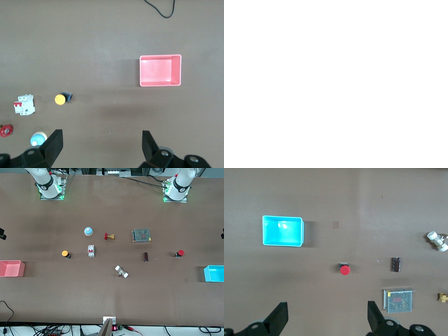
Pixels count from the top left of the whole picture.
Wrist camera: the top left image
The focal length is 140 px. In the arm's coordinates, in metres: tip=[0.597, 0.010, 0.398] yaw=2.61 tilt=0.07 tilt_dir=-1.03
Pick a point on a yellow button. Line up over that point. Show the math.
Yellow button: pixel (62, 99)
Spot straight below the gripper: (115, 90)
Error right in the picture: about -0.192 m
Error up in the picture: about -0.019 m
Picture right, in the arm's axes = (cos(yaw), sin(yaw)) = (cos(2.61), sin(2.61)) = (-0.862, 0.507)
Picture up, in the arm's axes = (-sin(yaw), cos(yaw)) = (-0.507, -0.862)
Move = error right * picture right + error up * picture up = -0.192 * (-0.862, 0.507) + (-0.019) * (-0.507, -0.862) = (0.175, -0.081) m
New position = tip + move = (0.597, 0.010) + (0.175, -0.081) = (0.772, -0.071) m
Distance to move = sqrt(0.175^2 + (-0.081)^2) = 0.193 m
Lined up to begin with (within 0.02 m)? 0.193 >= 0.02, so no
